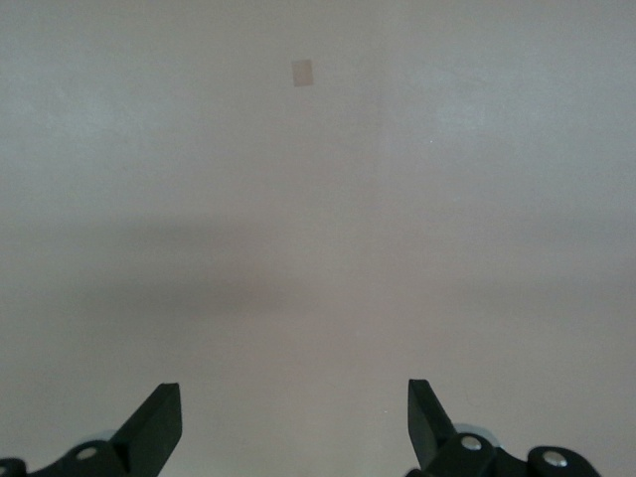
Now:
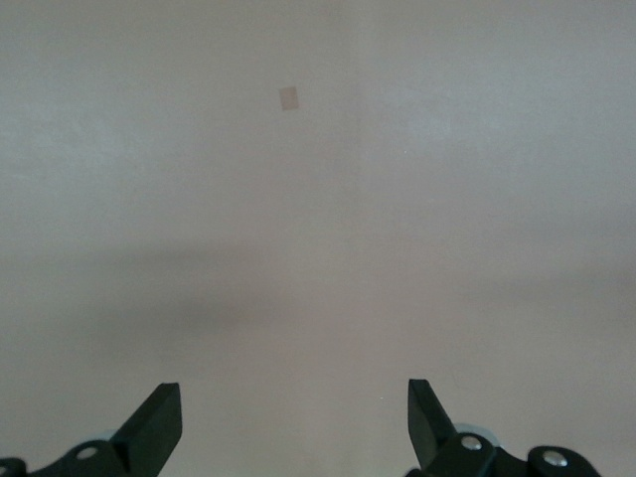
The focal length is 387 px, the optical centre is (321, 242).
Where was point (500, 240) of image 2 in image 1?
[530, 248]
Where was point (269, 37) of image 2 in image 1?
[284, 0]
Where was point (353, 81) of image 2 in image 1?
[377, 57]
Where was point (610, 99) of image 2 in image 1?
out of view
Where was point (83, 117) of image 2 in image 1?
[68, 82]
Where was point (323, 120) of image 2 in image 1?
[340, 100]
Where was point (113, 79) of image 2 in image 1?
[103, 39]
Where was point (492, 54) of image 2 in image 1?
[539, 33]
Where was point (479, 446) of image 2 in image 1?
on the gripper
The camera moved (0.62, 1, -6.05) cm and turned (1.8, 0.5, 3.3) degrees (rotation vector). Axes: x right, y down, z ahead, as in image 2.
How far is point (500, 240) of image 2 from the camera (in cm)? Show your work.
Same point in image 1: (530, 248)
Lens distortion: small
Corrected for the turn = (530, 248) rotated by (-1.8, -0.5, -3.3) degrees = (526, 248)
Disparity in x = 526 - 500 = 26 px
Pixels from centre = 526 - 321 = 205 px
Depth = (focal length × move right - pixels from centre × move ahead) / disparity = (387 × 0.62 - 205 × (-6.05)) / 26 = (239.94 - (-1240.25)) / 26 = 1480.19 / 26 = 56.9 cm
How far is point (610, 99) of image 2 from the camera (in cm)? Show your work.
Same point in image 1: out of view, so can't triangulate
Depth by eye ≈ 53.3 cm
